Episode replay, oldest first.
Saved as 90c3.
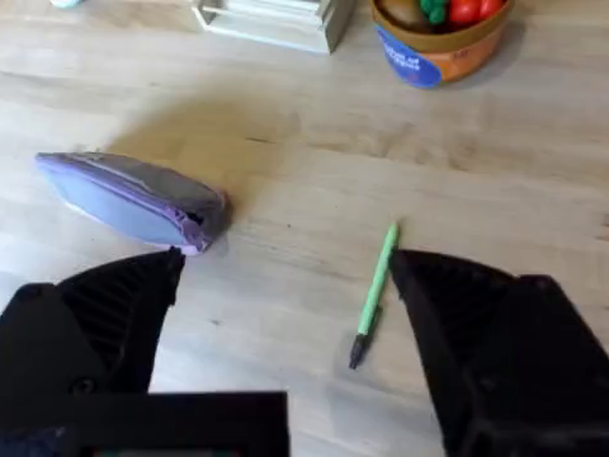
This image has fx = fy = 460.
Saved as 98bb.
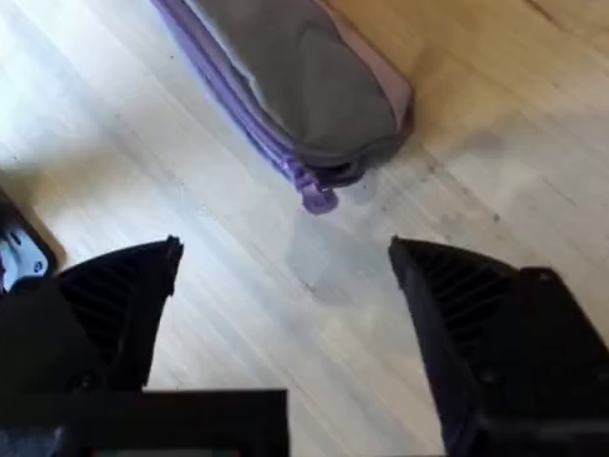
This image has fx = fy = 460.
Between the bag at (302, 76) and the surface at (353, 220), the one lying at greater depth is the surface at (353, 220).
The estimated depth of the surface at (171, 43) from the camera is 13 in.
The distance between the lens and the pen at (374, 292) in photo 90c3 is 18 in.
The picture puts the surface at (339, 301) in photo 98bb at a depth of 12 in.
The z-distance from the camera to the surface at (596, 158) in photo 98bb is 10 in.
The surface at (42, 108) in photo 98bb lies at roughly 15 in from the camera.
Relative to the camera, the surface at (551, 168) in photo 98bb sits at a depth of 10 in.
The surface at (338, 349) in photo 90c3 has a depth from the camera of 18 in.
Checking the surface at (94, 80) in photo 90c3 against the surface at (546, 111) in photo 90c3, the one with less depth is the surface at (546, 111) in photo 90c3.
